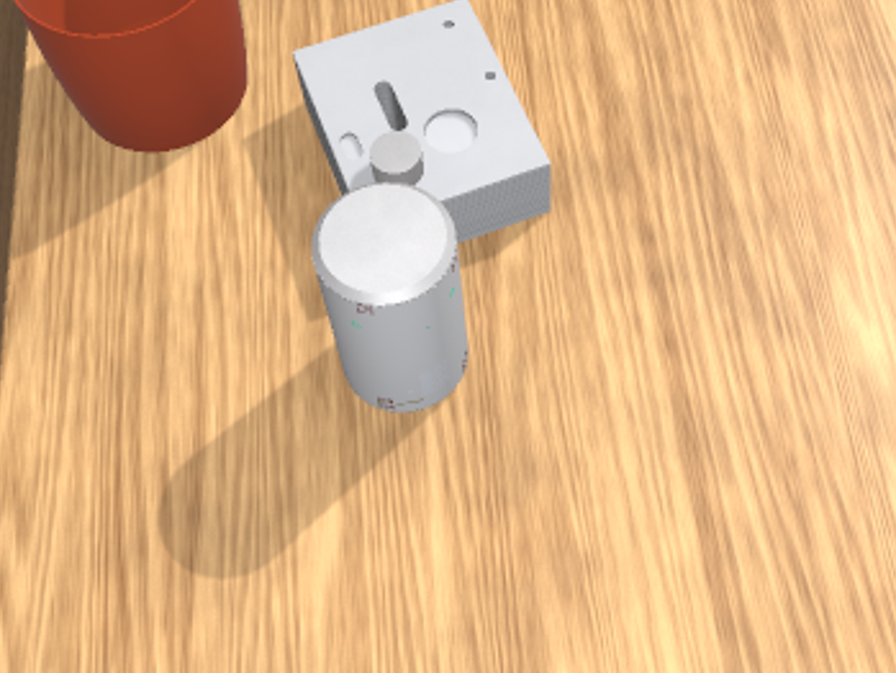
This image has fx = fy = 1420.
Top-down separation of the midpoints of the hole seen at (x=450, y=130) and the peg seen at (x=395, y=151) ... 4cm
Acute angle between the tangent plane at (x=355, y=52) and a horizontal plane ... 0 degrees
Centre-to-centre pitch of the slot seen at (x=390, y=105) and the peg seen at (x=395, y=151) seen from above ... 4cm
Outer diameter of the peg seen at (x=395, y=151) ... 3cm
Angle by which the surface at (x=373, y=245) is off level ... 0 degrees
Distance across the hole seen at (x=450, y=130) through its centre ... 3cm
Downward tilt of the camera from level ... 62 degrees
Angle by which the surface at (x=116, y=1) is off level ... 84 degrees
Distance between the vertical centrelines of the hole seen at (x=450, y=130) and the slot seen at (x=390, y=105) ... 4cm
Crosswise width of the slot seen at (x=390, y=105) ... 1cm
